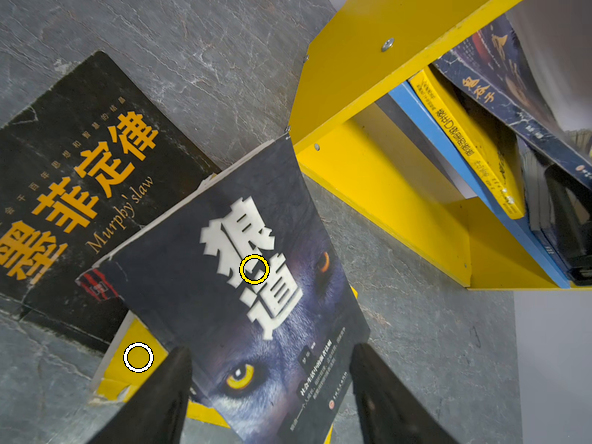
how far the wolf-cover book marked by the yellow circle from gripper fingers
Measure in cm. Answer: approximately 8.7 centimetres
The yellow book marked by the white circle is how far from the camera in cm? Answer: approximately 14.0 centimetres
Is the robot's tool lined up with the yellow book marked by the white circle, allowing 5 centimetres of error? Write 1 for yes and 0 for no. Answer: 0
